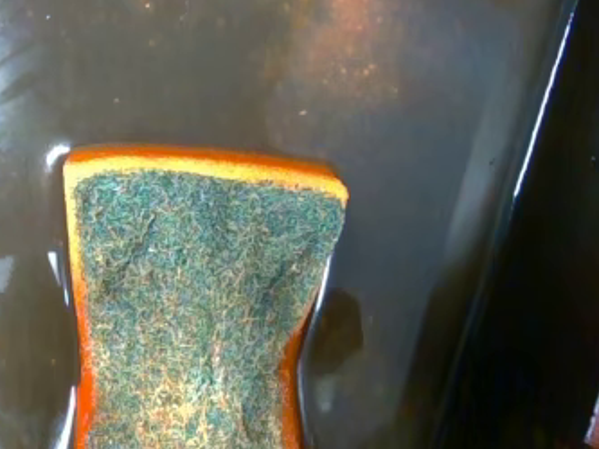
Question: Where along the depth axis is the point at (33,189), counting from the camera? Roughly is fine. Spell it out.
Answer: one hundred seventeen millimetres

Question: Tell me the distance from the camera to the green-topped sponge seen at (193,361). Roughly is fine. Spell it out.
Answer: one hundred thirteen millimetres

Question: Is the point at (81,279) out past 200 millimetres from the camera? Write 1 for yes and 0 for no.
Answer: 0

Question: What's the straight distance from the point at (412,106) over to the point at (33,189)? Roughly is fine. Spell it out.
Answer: eighty-five millimetres

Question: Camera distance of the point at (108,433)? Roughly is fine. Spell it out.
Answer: one hundred eleven millimetres

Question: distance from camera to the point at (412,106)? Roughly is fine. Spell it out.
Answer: one hundred thirty-six millimetres

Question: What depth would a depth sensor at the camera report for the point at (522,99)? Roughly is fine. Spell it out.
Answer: one hundred forty-three millimetres

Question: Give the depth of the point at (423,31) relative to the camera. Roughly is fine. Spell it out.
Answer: one hundred thirty-five millimetres

